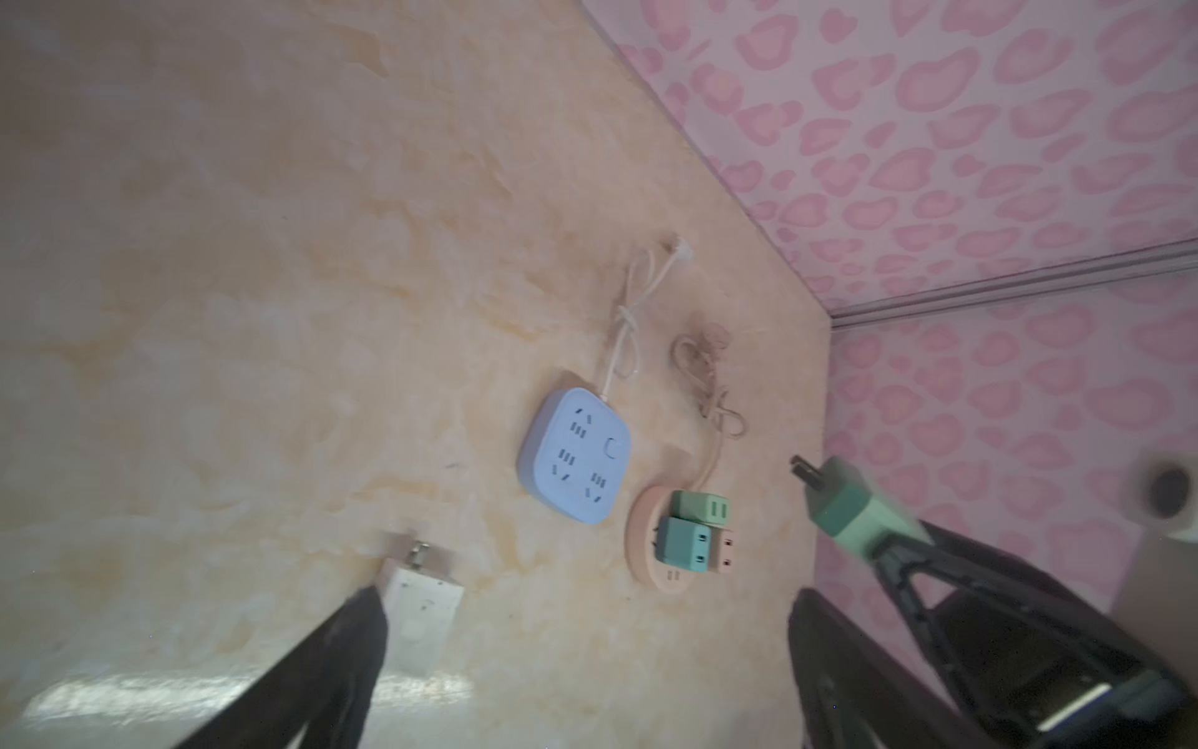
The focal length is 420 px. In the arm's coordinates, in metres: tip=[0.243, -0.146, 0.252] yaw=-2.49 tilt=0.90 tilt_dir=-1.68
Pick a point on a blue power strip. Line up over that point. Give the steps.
Blue power strip: at (576, 450)
Where the gripper would land: (333, 499)
Error right in the image: about 0.178 m
Error up in the image: about 0.027 m
Image right, in the arm's axes = (cos(yaw), sin(yaw)) = (cos(-2.49), sin(-2.49)) = (-0.795, -0.606)
Image up, in the arm's axes = (-sin(yaw), cos(yaw)) = (0.606, -0.795)
Move = error right * image right + error up * image up = 0.178 * (-0.795, -0.606) + 0.027 * (0.606, -0.795) = (-0.125, -0.129) m
Target = tip + move = (0.243, -0.146) + (-0.125, -0.129) = (0.118, -0.275) m
Distance to move = sqrt((-0.125)^2 + (-0.129)^2) = 0.180 m
Lined up before the move (within 0.02 m)? 0.180 >= 0.02, so no
